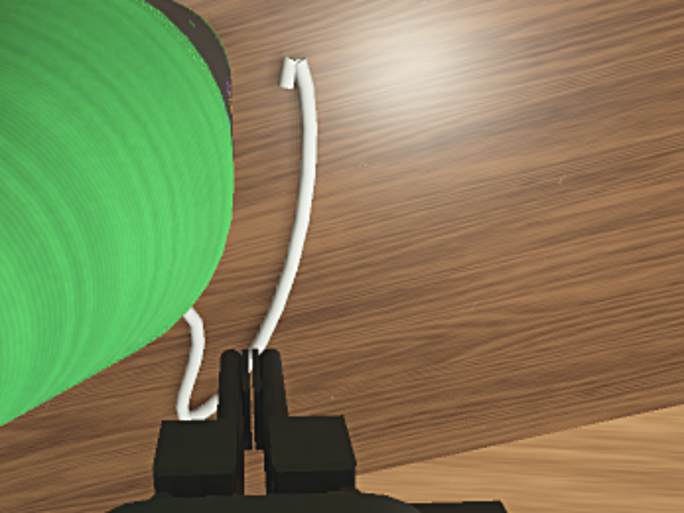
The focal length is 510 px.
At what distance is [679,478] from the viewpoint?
0.359 m

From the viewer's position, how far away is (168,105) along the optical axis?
0.061 metres

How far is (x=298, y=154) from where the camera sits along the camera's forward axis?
22.5cm

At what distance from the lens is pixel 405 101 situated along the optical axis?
0.225 m

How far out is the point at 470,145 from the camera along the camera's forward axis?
24.0 cm

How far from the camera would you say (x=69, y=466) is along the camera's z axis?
0.276 metres

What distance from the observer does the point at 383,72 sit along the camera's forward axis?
0.712 ft

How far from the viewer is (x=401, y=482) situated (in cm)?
32.4

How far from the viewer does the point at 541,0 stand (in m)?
0.218
